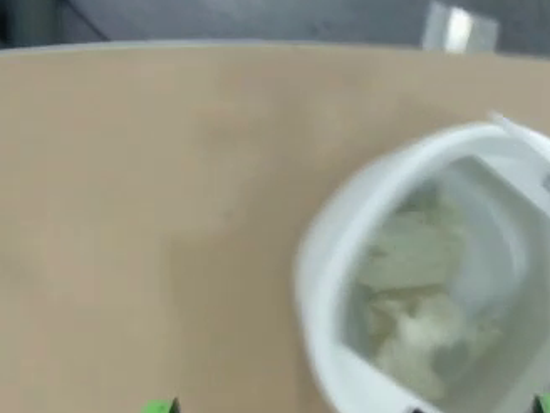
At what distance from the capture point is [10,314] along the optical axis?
1.111 ft

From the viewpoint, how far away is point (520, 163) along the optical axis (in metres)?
0.210

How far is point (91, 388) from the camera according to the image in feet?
1.117

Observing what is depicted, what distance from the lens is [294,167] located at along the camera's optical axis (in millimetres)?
338

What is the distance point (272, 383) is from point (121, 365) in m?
0.089

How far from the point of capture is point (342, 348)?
0.692ft

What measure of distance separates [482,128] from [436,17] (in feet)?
3.660

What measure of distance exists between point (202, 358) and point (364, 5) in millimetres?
1036

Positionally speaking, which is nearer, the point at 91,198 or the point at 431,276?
the point at 431,276

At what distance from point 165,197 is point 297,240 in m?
0.078

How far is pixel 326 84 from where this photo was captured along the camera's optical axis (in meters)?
0.337

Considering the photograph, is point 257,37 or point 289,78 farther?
point 257,37

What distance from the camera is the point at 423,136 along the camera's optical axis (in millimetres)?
339

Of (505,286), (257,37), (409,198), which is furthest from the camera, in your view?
(257,37)

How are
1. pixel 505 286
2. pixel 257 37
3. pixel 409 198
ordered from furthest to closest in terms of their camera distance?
1. pixel 257 37
2. pixel 505 286
3. pixel 409 198

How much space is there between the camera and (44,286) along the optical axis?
33.8 cm

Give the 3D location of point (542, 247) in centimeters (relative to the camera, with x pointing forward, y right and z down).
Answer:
(30.0, 14.1, 2.1)

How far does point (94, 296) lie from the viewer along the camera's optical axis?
13.35 inches

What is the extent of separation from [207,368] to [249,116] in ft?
0.473

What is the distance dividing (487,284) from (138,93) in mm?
227

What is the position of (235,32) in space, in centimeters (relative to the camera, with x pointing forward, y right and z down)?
(121.2, -8.6, -35.3)

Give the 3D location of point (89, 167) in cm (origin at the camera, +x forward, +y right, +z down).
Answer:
(33.7, -10.6, -2.3)

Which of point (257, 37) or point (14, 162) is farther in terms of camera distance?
point (257, 37)
